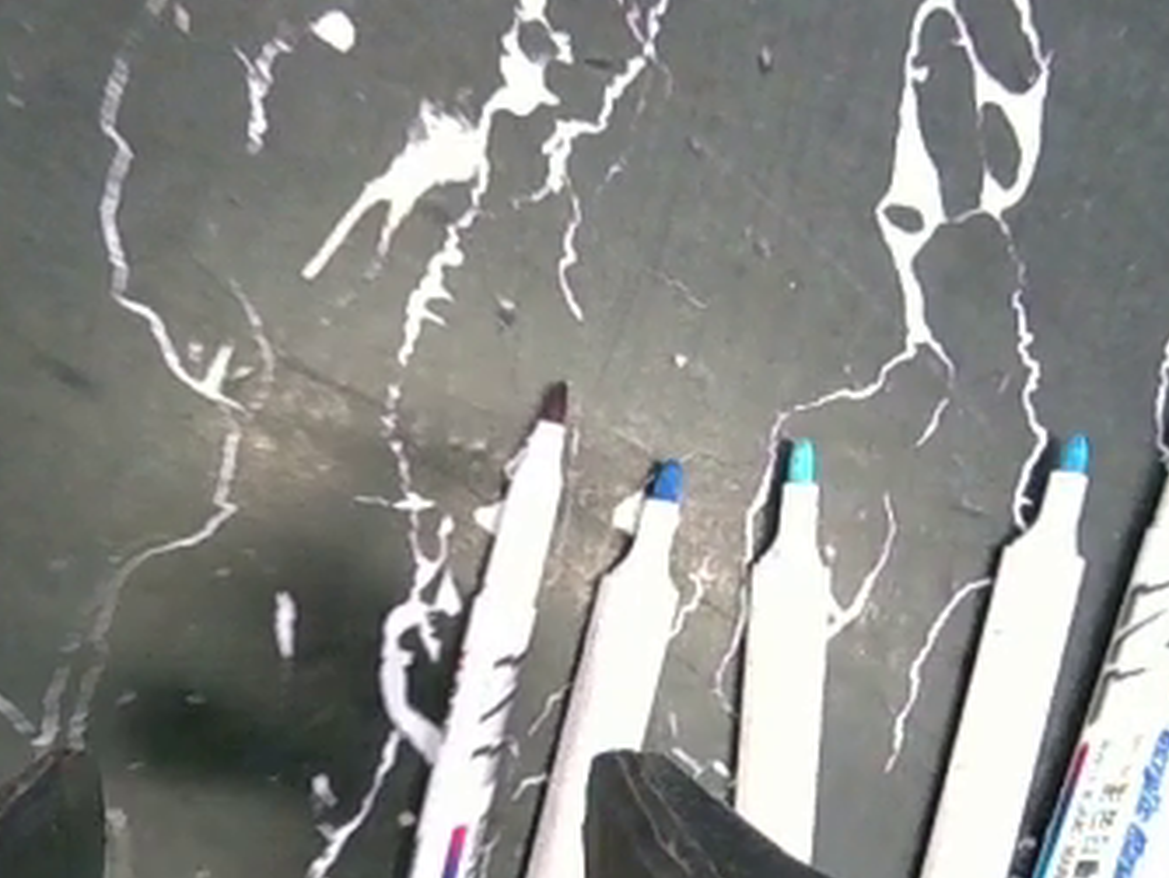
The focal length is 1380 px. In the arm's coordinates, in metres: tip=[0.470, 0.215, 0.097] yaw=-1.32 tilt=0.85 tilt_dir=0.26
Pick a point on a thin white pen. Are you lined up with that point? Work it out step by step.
Thin white pen: at (460, 795)
Going straight down, the gripper lands at: (360, 705)
Gap right in the image: about 0.016 m
Gap up in the image: about -0.014 m
Image right, in the arm's axes = (cos(yaw), sin(yaw)) = (cos(-1.32), sin(-1.32)) = (0.248, -0.969)
Image up, in the arm's axes = (-sin(yaw), cos(yaw)) = (0.969, 0.248)
Move = gap right * image right + gap up * image up = 0.016 * (0.248, -0.969) + (-0.014) * (0.969, 0.248) = (-0.010, -0.019) m
Target = tip + move = (0.470, 0.215) + (-0.010, -0.019) = (0.460, 0.196) m
Length of the move = sqrt((-0.010)^2 + (-0.019)^2) = 0.021 m
Lined up (within 0.02 m)? 0.021 >= 0.02, so no
